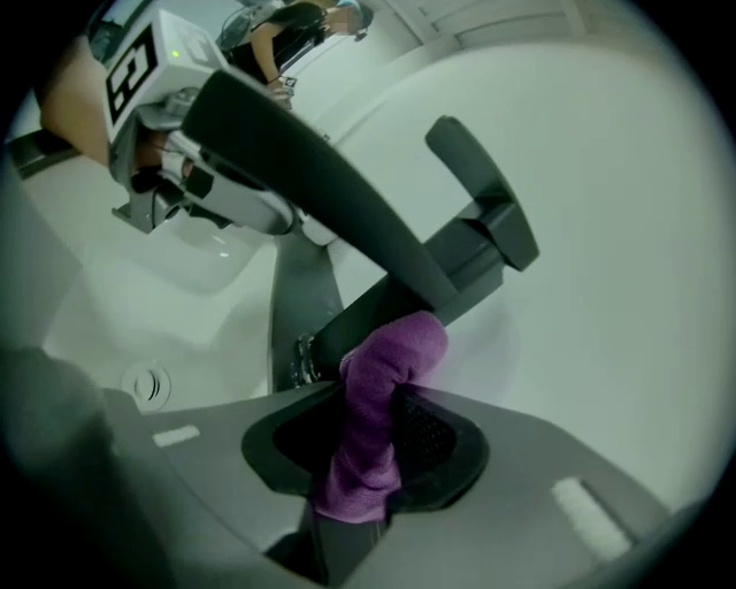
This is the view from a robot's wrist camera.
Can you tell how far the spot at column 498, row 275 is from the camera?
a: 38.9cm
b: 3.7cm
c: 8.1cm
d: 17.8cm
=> c
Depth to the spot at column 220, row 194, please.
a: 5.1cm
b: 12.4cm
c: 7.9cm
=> c
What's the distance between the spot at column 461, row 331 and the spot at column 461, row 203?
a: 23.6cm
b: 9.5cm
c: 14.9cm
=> c
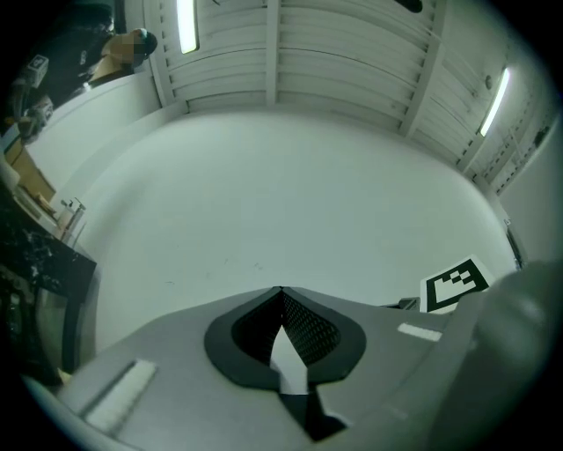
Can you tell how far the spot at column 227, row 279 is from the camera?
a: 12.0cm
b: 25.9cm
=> b
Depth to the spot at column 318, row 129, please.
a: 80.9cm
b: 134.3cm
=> a
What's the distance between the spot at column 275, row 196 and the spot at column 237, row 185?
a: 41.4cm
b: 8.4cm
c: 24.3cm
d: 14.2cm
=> d
